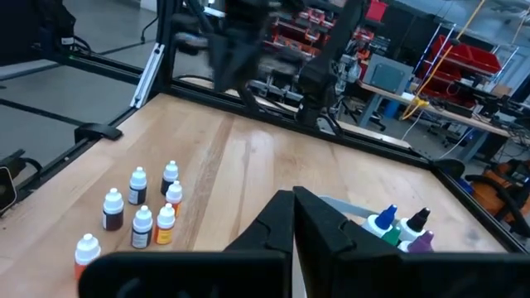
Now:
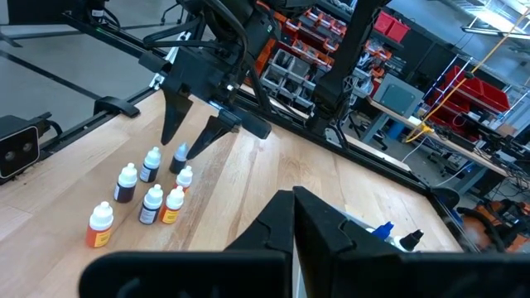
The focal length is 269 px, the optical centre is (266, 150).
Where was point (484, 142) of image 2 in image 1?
[482, 106]
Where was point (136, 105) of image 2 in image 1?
[118, 127]
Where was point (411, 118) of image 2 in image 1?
[404, 95]
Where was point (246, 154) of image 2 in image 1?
[238, 158]
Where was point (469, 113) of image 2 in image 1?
[462, 80]
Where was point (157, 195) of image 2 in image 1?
[146, 217]
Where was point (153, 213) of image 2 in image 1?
[145, 236]
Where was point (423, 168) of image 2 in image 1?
[424, 142]
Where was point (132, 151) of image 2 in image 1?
[118, 175]
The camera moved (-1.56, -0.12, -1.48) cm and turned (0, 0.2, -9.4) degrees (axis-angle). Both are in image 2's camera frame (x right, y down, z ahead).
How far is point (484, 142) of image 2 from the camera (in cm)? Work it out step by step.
Match in image 1: (482, 106)
Lens distortion: small
Without the rotation = (482, 106) rotated by (0, -0.2, 9.4) degrees = (485, 142)
Disparity in x = 485 - 484 = 1 px, too small to triangulate
Depth by eye ~ 339.7 cm
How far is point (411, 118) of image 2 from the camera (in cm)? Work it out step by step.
Match in image 1: (404, 95)
Lens distortion: small
Without the rotation = (404, 95) rotated by (0, -0.2, 9.4) degrees = (410, 118)
Disparity in x = 410 - 411 = -1 px, too small to triangulate
Depth by eye ~ 222.1 cm
